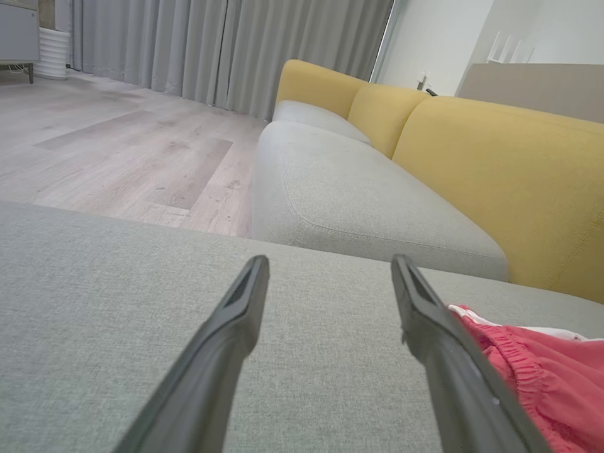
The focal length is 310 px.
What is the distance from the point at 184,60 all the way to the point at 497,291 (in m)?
3.570

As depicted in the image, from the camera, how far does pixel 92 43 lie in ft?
10.026

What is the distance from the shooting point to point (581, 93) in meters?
0.955

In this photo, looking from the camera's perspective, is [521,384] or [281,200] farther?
[281,200]

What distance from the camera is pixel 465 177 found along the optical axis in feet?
3.212

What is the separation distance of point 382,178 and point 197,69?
304.9cm

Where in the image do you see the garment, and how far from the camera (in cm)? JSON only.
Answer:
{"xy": [586, 377], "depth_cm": 20.5}

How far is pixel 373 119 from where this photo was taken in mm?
1990

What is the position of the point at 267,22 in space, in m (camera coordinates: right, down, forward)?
(-0.338, -2.001, 3.100)

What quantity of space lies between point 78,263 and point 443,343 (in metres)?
0.294

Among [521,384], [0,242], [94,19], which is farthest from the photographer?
[94,19]

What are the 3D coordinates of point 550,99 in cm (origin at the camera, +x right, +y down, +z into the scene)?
(92.5, -47.6, 107.0)

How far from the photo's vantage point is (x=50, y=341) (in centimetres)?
19.1

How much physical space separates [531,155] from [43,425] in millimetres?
975

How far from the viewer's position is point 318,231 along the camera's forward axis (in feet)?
1.850

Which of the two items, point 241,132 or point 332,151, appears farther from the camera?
point 241,132

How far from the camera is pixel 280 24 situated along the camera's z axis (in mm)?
3109

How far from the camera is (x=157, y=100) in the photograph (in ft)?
9.323
